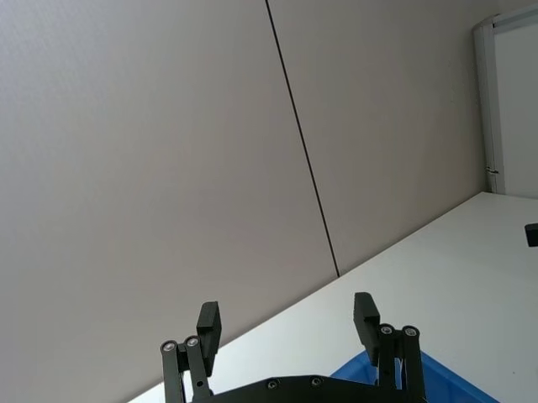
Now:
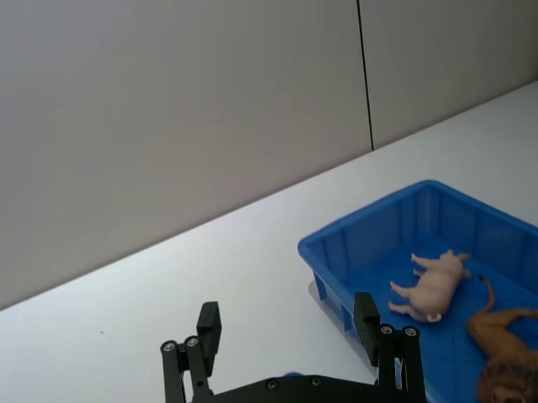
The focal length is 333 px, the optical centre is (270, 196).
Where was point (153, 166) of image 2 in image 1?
[104, 328]
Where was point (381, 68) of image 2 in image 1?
[334, 201]
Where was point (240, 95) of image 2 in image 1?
[197, 244]
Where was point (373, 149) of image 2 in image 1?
[339, 275]
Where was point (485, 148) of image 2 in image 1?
[444, 272]
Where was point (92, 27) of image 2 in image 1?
[41, 201]
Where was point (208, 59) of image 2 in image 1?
[163, 215]
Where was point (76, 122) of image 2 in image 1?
[16, 296]
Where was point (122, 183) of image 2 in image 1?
[67, 352]
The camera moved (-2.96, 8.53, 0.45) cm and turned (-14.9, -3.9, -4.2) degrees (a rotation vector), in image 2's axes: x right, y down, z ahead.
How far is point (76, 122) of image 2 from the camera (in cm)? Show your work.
In image 1: (16, 296)
Lens distortion: small
Corrected for the turn = (16, 296) rotated by (14.9, 3.9, 4.2) degrees = (55, 188)
Parallax in y = 188 − 122 = 66 px
Pixels from centre = 188 − 196 = -8 px
Depth = (focal length × move down − pixels from centre × move ahead) ÷ parallax = (333 × 8.53 − (-8) × 0.45) ÷ 66 = (2840.49 − (-3.6)) ÷ 66 = 2844.09 ÷ 66 = 43.1 cm
